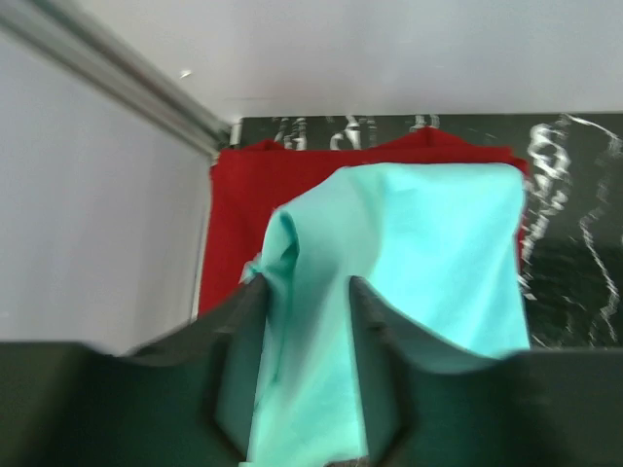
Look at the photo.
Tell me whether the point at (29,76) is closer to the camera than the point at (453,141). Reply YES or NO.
YES
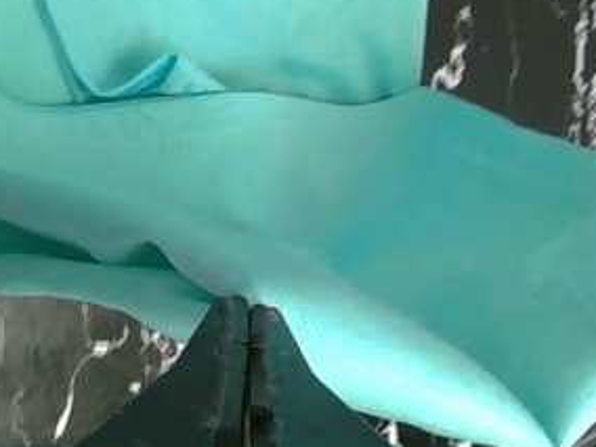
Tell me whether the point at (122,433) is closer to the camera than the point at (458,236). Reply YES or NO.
YES
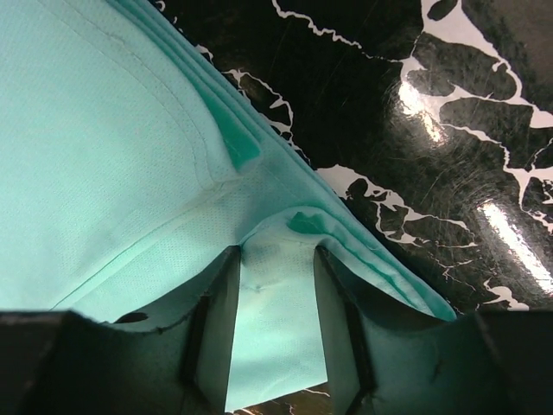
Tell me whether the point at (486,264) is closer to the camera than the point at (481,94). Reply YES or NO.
NO
